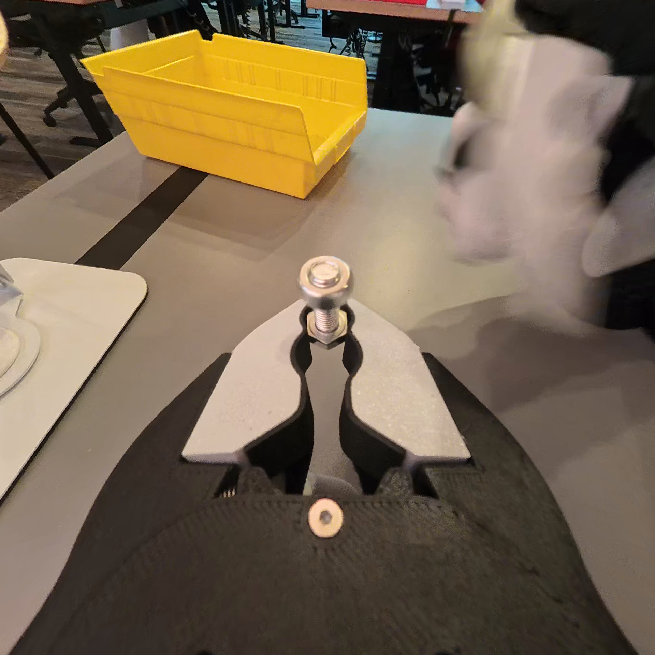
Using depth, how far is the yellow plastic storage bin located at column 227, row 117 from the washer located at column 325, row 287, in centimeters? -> A string stretched from the yellow plastic storage bin located at column 227, row 117 to the washer located at column 325, row 287 would measure 32.9 cm.
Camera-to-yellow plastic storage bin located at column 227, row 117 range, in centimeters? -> In camera coordinates, the yellow plastic storage bin located at column 227, row 117 has a depth of 30.4 cm.
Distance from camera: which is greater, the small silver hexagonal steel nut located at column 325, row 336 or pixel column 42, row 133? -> Ranking the small silver hexagonal steel nut located at column 325, row 336 and pixel column 42, row 133 by depth, the farther comes out as pixel column 42, row 133.
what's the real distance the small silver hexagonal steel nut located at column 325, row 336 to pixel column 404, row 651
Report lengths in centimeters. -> The distance separating the small silver hexagonal steel nut located at column 325, row 336 and pixel column 404, row 651 is roughly 8.2 cm.
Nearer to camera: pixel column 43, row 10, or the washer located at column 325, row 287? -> Of the two, pixel column 43, row 10 and the washer located at column 325, row 287, the one nearest the camera is the washer located at column 325, row 287.
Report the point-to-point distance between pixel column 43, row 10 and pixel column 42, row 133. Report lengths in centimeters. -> The distance of pixel column 43, row 10 from pixel column 42, row 133 is about 93.7 cm.
